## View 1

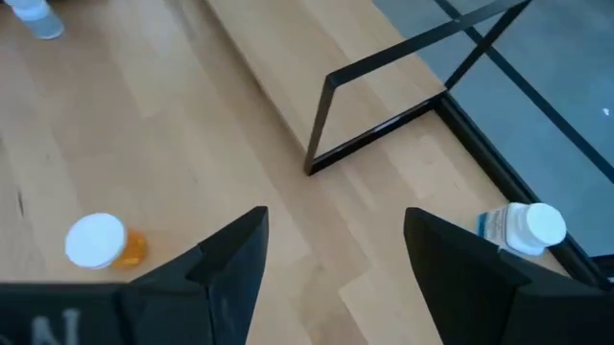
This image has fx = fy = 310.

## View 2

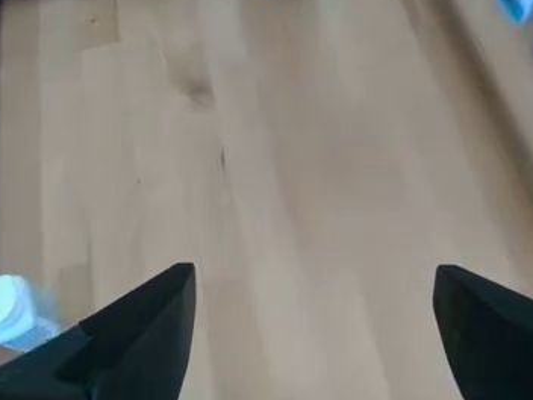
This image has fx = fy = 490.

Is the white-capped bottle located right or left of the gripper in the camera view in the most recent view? left
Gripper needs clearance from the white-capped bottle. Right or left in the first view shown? left
